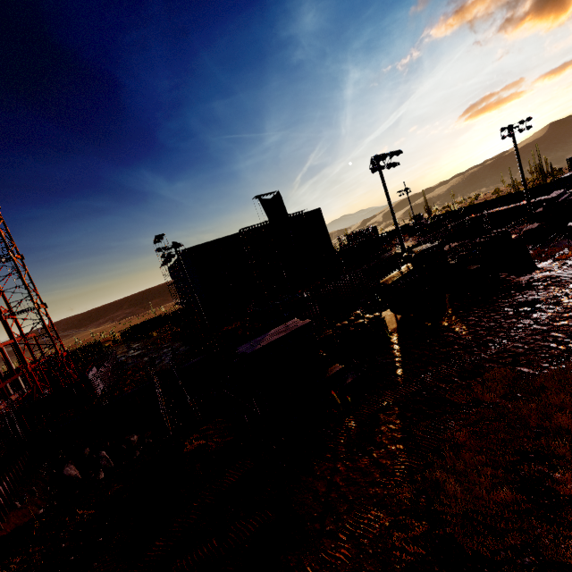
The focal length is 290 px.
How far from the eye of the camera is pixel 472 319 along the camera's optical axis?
52.1 ft

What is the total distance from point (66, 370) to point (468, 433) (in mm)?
31493

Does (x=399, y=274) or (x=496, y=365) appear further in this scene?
(x=399, y=274)

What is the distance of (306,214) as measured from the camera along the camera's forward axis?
48781 millimetres

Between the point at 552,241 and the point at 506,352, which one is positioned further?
the point at 552,241

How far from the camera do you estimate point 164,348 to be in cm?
3891

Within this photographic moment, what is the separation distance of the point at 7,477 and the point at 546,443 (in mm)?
27781

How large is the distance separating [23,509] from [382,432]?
22413 millimetres

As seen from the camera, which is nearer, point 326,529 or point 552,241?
point 326,529

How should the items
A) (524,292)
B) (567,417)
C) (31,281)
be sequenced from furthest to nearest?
(31,281), (524,292), (567,417)

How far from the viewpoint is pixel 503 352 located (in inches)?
474

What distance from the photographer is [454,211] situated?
60.8 meters

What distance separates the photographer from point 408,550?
6.35 metres

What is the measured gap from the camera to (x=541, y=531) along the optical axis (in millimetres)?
5879

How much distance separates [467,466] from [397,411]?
10.8ft

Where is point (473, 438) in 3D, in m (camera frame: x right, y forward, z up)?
(5.60, 8.55, -4.55)

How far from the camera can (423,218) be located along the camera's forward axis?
63188 mm

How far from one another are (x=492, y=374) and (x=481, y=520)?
19.0ft

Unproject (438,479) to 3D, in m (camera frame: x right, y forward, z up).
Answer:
(4.04, 7.59, -5.13)

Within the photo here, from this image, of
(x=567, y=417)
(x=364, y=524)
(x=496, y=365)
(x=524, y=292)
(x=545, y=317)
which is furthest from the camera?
(x=524, y=292)

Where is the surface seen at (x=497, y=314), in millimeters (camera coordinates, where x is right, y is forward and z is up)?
(11444, 15484, -1524)

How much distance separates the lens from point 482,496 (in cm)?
686

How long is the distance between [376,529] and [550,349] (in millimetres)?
9757
